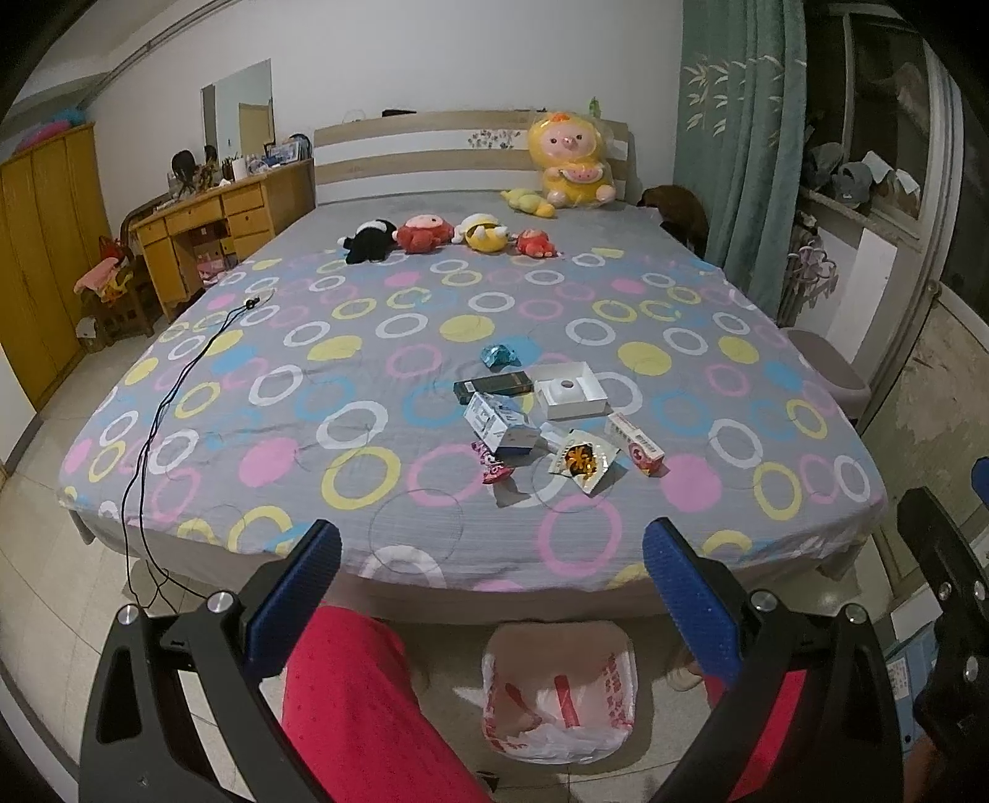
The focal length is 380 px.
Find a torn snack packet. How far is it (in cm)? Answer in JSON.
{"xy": [585, 456], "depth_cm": 46.8}
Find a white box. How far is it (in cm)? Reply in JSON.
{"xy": [592, 403], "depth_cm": 55.1}
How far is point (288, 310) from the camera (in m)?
0.838
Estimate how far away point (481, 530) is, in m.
0.417
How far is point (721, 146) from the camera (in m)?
1.152
